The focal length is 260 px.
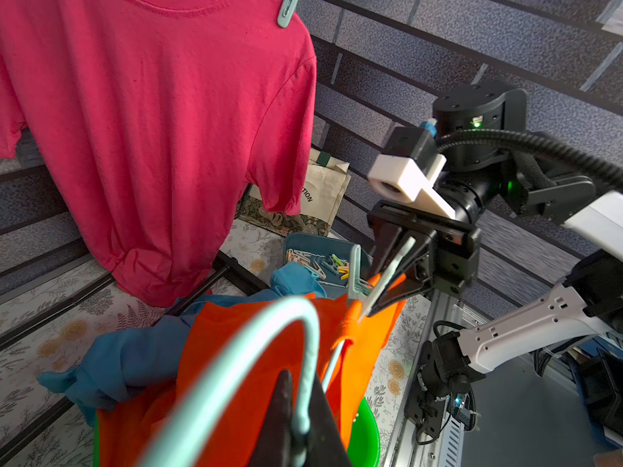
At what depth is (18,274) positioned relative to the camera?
484 millimetres

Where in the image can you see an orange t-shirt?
[365, 356]

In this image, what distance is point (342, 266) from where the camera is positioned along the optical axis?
75.7cm

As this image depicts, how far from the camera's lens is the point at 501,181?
0.904 ft

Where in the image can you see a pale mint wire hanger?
(247, 346)

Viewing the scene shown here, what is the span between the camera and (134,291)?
0.528 meters

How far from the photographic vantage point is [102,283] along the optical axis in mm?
513

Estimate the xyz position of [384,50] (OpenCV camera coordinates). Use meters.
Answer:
(0.175, -0.420, 0.653)

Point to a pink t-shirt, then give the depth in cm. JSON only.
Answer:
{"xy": [143, 141], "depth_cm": 37.3}

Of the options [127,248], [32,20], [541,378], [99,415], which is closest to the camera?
[32,20]

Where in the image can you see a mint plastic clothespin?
(355,274)

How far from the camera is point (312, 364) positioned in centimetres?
7.6

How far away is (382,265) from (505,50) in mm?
583

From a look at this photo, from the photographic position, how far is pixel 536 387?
696 mm

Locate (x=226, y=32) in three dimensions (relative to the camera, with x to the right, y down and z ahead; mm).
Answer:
(-98, -216, 293)

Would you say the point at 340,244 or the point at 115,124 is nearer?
the point at 115,124

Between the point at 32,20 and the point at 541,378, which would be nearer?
the point at 32,20

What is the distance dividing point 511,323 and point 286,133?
0.474 m

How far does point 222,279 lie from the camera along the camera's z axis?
627 mm

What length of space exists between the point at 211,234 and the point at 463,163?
42.4cm

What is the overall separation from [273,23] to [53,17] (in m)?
0.243
